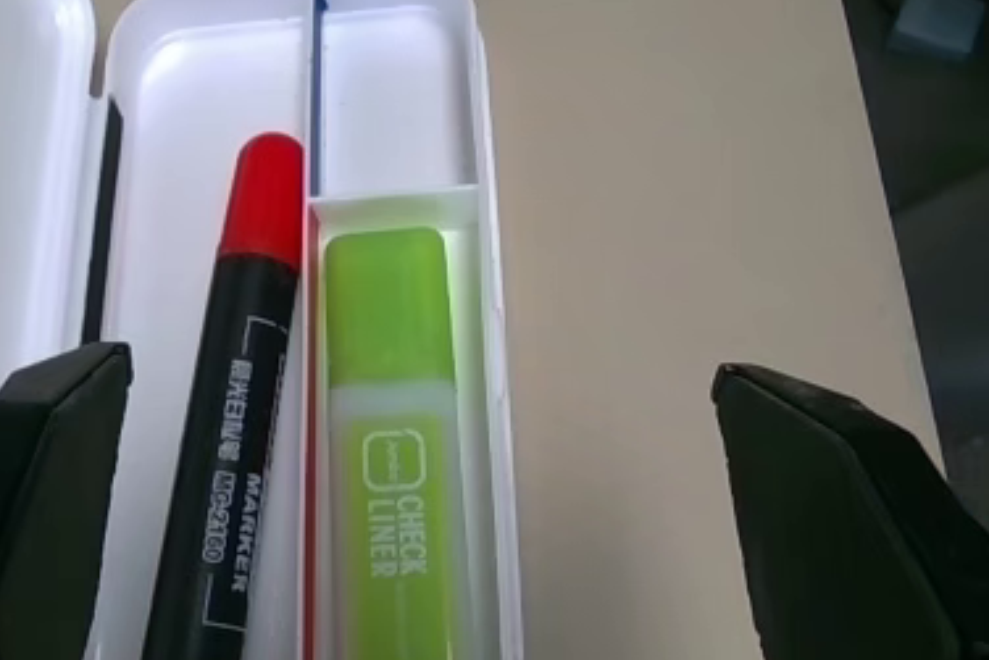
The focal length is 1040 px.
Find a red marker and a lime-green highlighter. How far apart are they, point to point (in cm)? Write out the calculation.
Red marker: at (219, 453), depth ≈ 20.0 cm
Lime-green highlighter: at (401, 506), depth ≈ 19.3 cm
Gap across the image ≈ 3.6 cm
Depth gap = 20.0 - 19.3 = 0.7 cm
Distance = √(gap across the image² + depth gap²) = √(3.6² + 0.7²) = 3.7 cm
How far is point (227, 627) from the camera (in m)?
0.189
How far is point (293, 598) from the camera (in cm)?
19.8
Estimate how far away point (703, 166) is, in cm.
22.6
